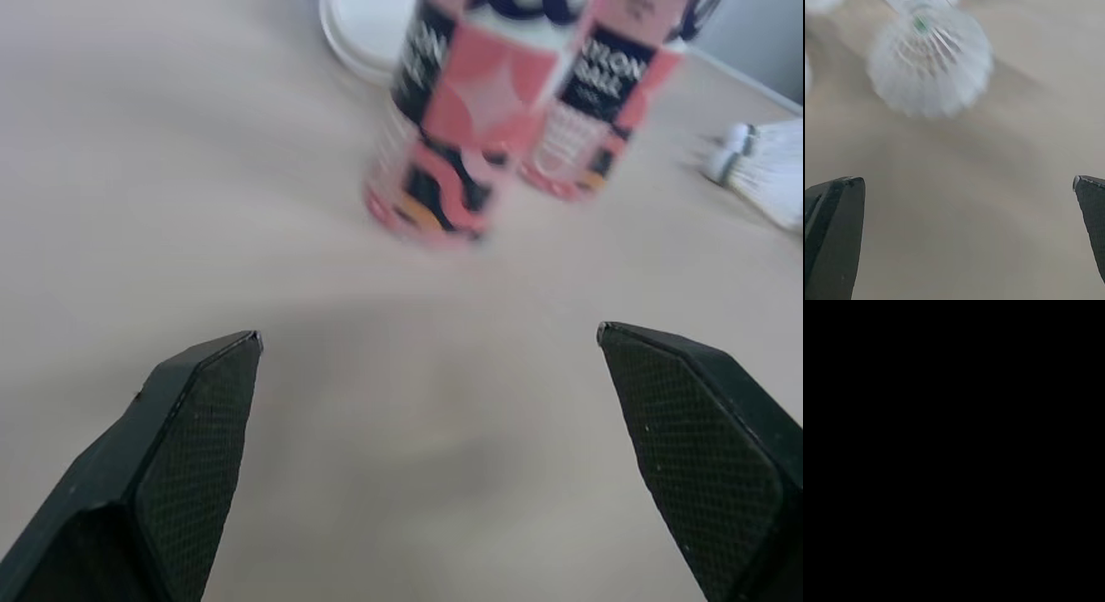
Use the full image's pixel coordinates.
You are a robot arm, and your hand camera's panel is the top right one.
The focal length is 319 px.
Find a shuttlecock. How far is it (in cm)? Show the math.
Pixel: (931, 62)
Edge pixels: (887, 104), (974, 20)
Span in pixels = sqrt((974 - 887)^2 + (104 - 20)^2) = 121 px
Real span: about 7.0 cm
Distance = focal length * real span / span in pixels = 319 * 7.0 / 121 = 18.5 cm
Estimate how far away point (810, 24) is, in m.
0.211
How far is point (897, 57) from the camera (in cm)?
19.2
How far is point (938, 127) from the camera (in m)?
0.178
